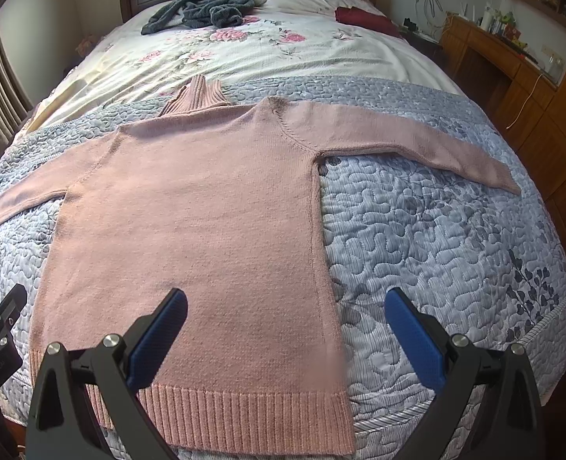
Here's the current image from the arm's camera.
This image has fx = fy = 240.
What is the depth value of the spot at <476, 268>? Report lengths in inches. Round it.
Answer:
Approx. 10 inches
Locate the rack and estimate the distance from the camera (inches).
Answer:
Can't see any rack
